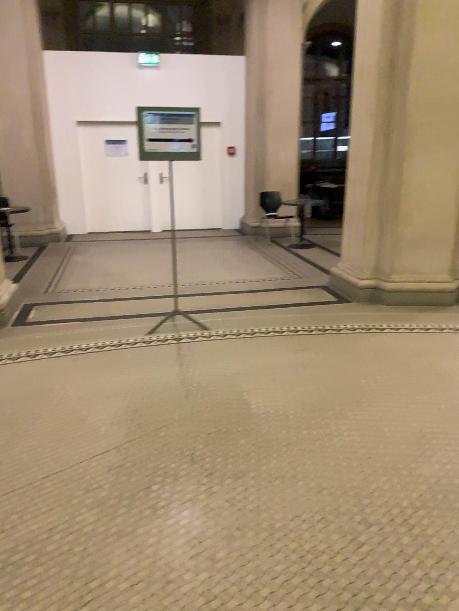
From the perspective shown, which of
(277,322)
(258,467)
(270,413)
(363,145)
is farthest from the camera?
(363,145)

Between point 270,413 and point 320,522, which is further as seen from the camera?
point 270,413

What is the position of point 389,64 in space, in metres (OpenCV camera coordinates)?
(1.47, -2.13, 4.59)

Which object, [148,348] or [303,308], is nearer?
[148,348]

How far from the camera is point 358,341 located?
161 inches

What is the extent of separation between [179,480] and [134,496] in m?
0.23

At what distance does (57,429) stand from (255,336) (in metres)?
1.87

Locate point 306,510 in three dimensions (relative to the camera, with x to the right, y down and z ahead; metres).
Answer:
(0.33, 0.91, 2.16)

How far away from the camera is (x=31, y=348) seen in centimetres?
396

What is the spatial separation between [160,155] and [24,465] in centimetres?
255

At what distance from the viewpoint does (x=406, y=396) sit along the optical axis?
10.3ft

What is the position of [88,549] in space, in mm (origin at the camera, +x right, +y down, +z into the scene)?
(-544, 973, 1960)

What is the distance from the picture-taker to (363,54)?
4621mm

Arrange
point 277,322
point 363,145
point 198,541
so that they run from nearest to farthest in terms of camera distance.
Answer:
1. point 198,541
2. point 277,322
3. point 363,145

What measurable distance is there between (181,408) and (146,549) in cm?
113

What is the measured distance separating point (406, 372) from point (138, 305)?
2595 millimetres

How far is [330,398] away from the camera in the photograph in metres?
3.14

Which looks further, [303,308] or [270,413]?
[303,308]

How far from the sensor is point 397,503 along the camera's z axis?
2193 millimetres

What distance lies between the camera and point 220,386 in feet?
10.9

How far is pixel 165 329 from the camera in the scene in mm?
4363

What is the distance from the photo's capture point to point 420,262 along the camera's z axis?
16.1 ft

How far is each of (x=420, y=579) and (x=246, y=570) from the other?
0.63m
